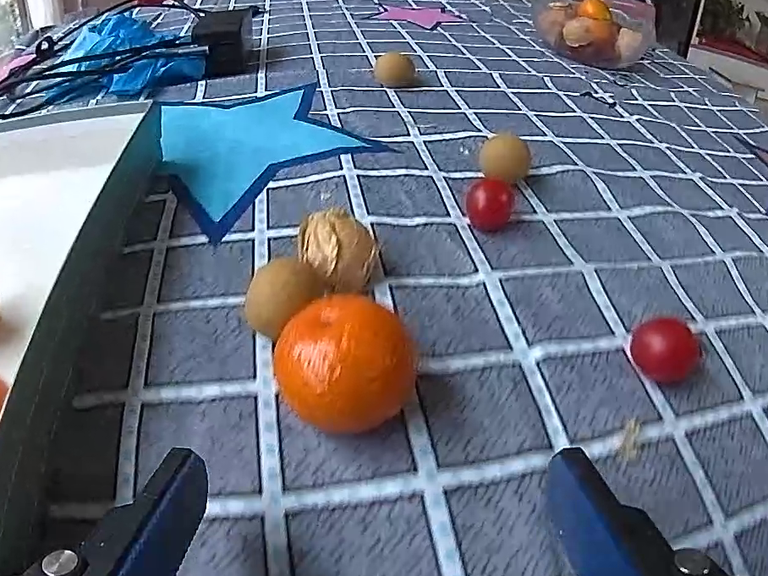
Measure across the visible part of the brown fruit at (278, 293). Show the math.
True size ≈ 2.6 cm
Edge pixels: (247, 322), (308, 266)
Size in pixels = √((308 - 247)² + (322 - 266)²) = 83 px
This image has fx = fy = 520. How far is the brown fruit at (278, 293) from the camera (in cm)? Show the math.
Distance from the camera = focal length · true size / size in pixels = 520 · 2.6 / 83 = 16.3 cm
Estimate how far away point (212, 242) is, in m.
0.205
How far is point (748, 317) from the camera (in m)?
0.188
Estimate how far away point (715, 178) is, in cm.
27.8
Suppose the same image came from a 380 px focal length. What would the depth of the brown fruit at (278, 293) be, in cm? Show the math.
Distance from the camera = focal length · true size / size in pixels = 380 · 2.6 / 83 = 11.9 cm
